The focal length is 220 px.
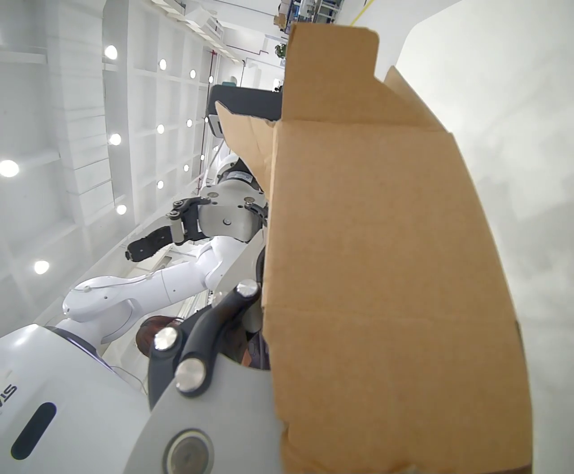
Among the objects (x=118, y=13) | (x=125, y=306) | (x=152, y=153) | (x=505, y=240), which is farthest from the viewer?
(x=152, y=153)

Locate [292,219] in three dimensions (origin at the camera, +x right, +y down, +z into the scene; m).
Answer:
(0.004, -0.001, 0.065)

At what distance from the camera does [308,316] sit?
5.4 centimetres

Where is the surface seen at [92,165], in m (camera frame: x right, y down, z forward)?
(-3.722, -1.137, 4.052)

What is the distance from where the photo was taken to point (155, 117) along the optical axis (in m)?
5.014

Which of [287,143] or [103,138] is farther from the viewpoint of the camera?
[103,138]

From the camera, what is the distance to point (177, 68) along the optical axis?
17.048 ft

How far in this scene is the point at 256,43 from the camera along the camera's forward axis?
5907mm

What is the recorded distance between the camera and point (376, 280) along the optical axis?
0.185ft

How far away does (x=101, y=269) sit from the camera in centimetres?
436.2

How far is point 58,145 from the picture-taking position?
3.555 m

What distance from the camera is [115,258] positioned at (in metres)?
4.664

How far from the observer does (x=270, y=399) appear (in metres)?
0.051

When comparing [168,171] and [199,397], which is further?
[168,171]

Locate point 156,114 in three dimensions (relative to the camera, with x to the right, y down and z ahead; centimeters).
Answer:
(-298.4, -261.5, 501.4)

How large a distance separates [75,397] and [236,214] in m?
0.367

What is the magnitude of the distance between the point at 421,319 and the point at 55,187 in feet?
17.877

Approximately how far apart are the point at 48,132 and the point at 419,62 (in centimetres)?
542.6

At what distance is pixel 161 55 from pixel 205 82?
6.149 feet

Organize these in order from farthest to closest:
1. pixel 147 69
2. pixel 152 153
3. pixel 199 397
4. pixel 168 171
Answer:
pixel 168 171, pixel 152 153, pixel 147 69, pixel 199 397

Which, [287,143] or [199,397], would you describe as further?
[287,143]

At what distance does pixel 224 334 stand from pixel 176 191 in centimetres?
725.8

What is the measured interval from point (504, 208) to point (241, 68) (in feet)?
25.508
